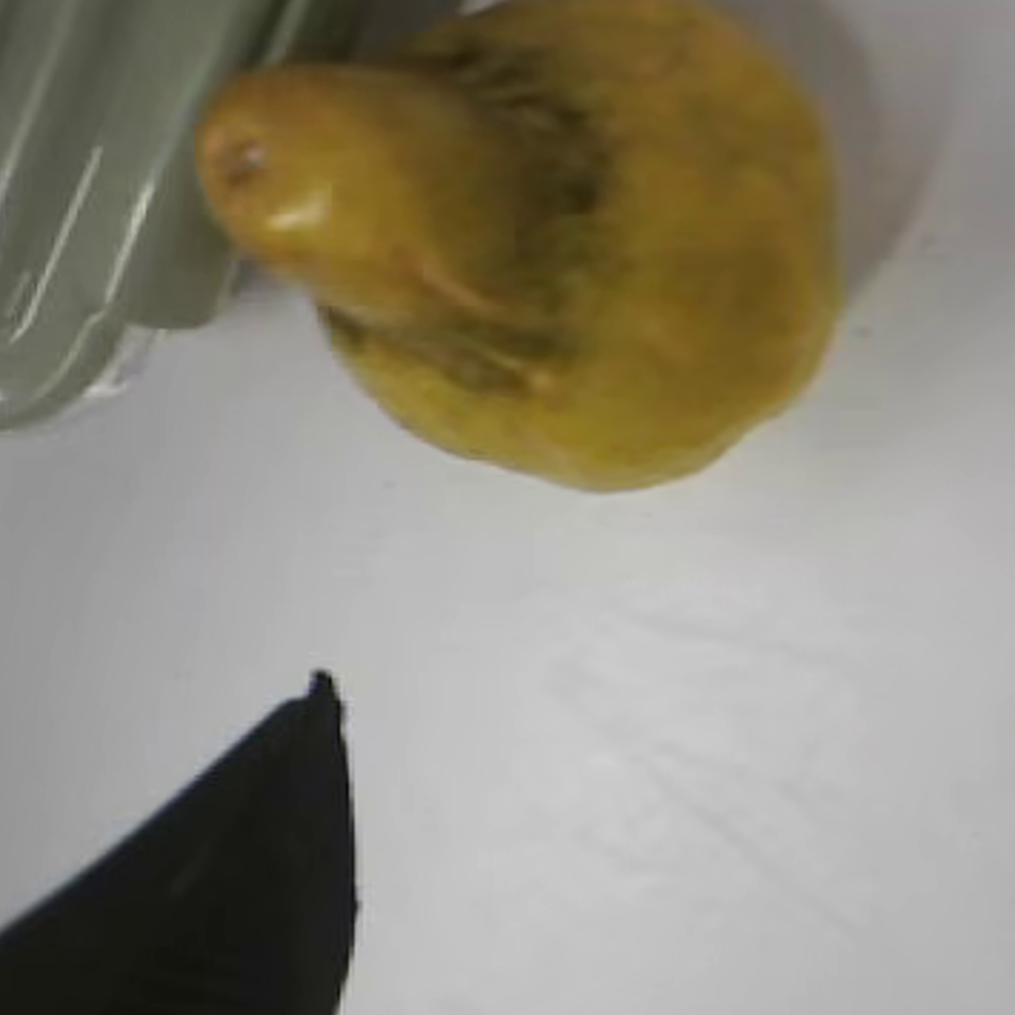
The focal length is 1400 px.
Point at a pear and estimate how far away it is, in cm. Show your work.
Position in the image: (584, 221)
Endpoints: (473, 16), (609, 489)
Size in pixels = √((609 − 473)² + (489 − 16)²) = 492 px
Real size ≈ 6.3 cm
Distance from the camera = focal length × real size / size in pixels = 1400 × 6.3 / 492 = 17.9 cm
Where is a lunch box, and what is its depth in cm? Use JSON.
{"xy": [41, 107], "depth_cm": 18.3}
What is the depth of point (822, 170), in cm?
19.1
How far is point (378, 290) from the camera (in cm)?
15.4
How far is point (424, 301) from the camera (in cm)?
15.7
